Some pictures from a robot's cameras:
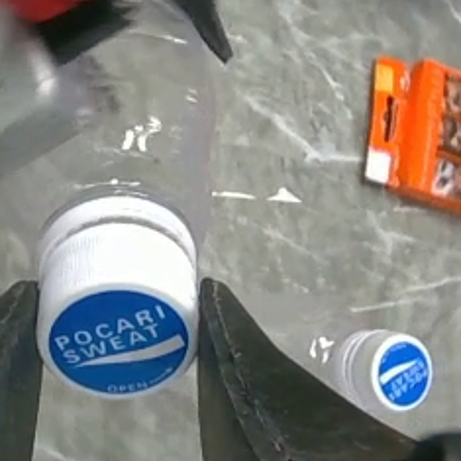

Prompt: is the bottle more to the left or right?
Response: right

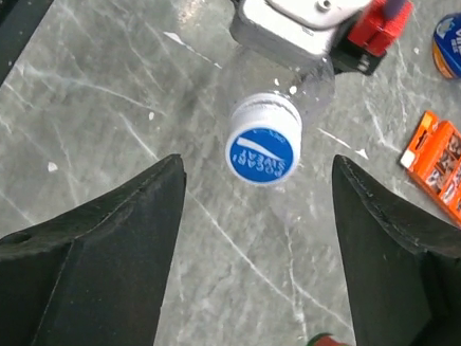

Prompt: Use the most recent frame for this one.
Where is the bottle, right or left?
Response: right

